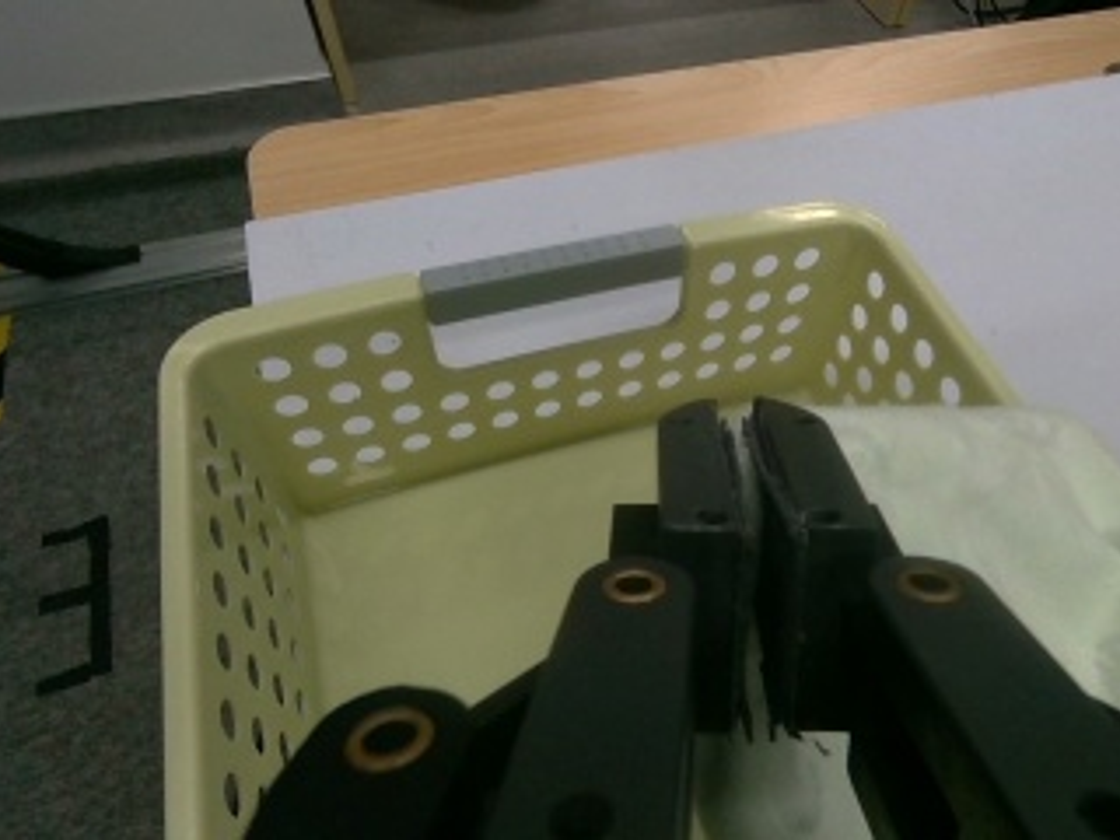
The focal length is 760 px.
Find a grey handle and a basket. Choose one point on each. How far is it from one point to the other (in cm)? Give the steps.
Grey handle: pixel (516, 281), depth ~ 21.7 cm
Basket: pixel (397, 481), depth ~ 26.0 cm
Difference across the image ~ 7.8 cm
Depth difference = 26.0 - 21.7 = 4.3 cm
Total distance = sqrt(difference across the image**2 + depth difference**2) = sqrt(7.8**2 + 4.3**2) = 8.9 cm
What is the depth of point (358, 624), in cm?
23.7
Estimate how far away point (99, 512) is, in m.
0.914
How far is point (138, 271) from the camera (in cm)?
110.2
